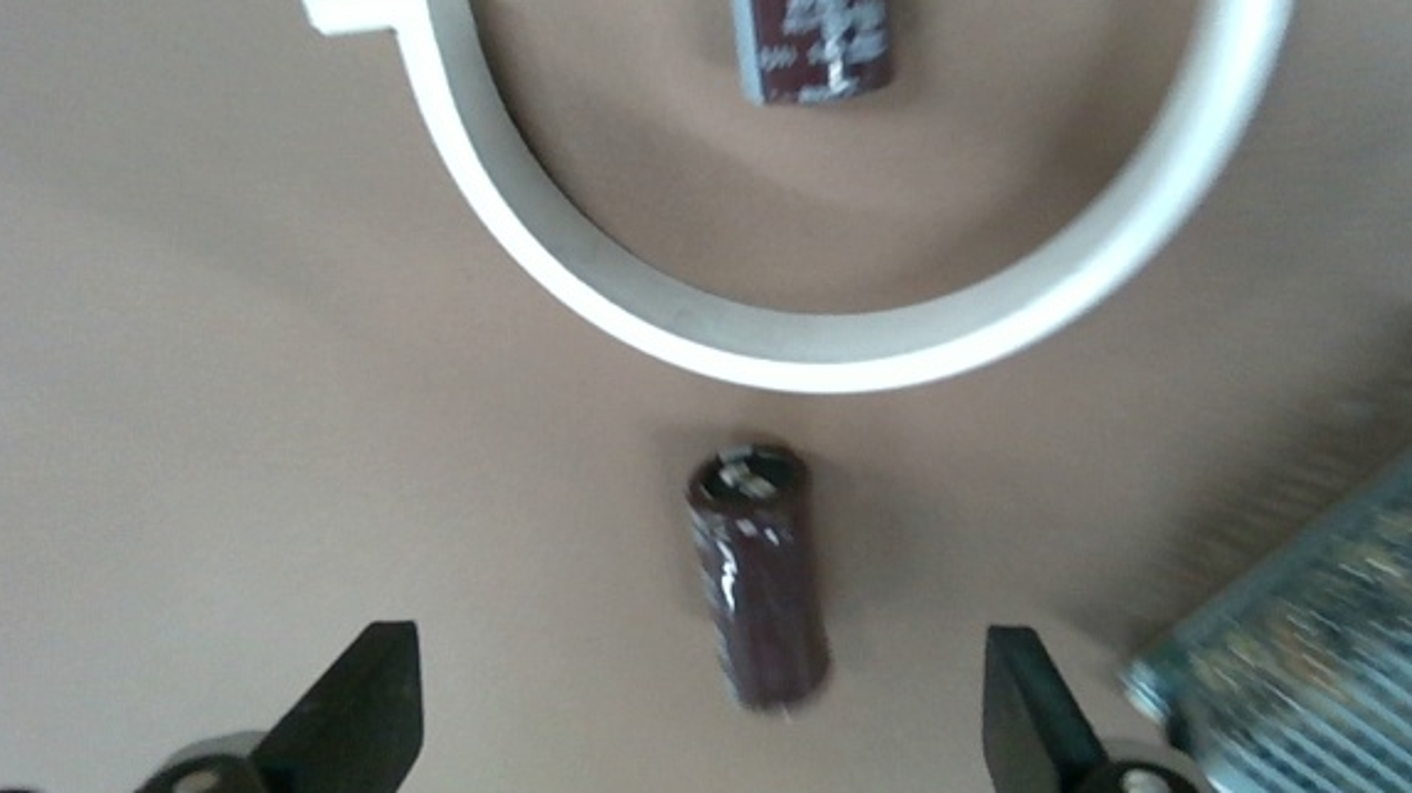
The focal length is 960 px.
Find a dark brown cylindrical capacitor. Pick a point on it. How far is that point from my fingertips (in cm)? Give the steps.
Where the fingertips would meet: pixel (702, 676), depth: about 16.4 cm
Dark brown cylindrical capacitor: pixel (750, 488), depth: about 22.7 cm
Ahead = object depth - fingertip depth = 22.7 - 16.4 = 6.3 cm
Right of the fingertips: about 0.8 cm
Down from the fingertips: about -2.1 cm
Distance = sqrt(ahead^2 + right^2 + down^2) = sqrt(6.3^2 + 0.8^2 + (-2.1)^2) = 6.7 cm
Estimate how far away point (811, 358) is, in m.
0.20
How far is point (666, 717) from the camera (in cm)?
28.6
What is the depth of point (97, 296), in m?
0.26
